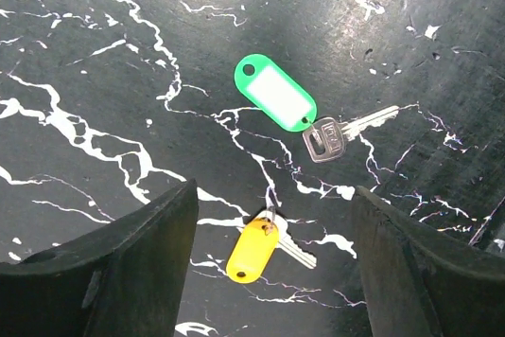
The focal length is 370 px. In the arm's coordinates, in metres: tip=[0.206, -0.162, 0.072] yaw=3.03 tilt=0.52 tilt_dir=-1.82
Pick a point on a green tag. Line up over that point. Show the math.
Green tag: pixel (265, 84)
Spot straight below the gripper: (263, 144)
Offset right in the image ≈ 0.000 m
Offset up in the image ≈ 0.032 m
Image right, in the arm's axes = (cos(yaw), sin(yaw)) = (cos(3.03), sin(3.03)) = (-0.994, 0.111)
Image up, in the arm's axes = (-sin(yaw), cos(yaw)) = (-0.111, -0.994)
Move = offset right * image right + offset up * image up = 0.000 * (-0.994, 0.111) + 0.032 * (-0.111, -0.994) = (-0.004, -0.032) m
New position = tip + move = (0.206, -0.162) + (-0.004, -0.032) = (0.202, -0.194) m
Length of the move = sqrt((-0.004)^2 + (-0.032)^2) = 0.032 m
Lined up already (within 0.02 m)? 0.032 >= 0.02, so no
